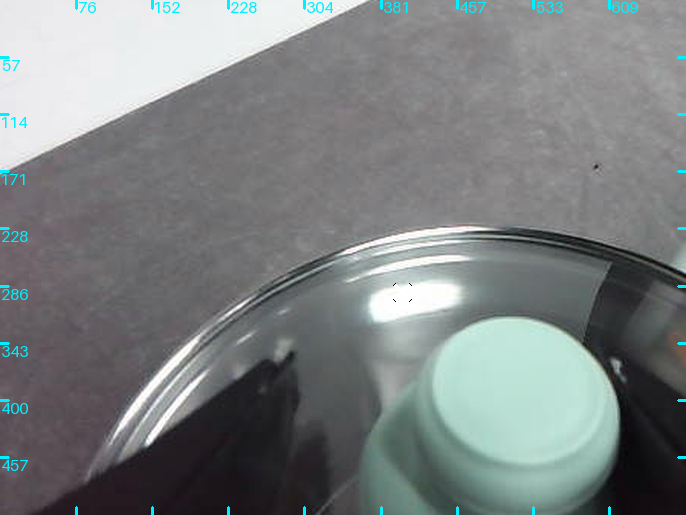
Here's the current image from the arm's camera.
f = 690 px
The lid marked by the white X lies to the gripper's left.
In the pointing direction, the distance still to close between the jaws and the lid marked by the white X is 2 in.
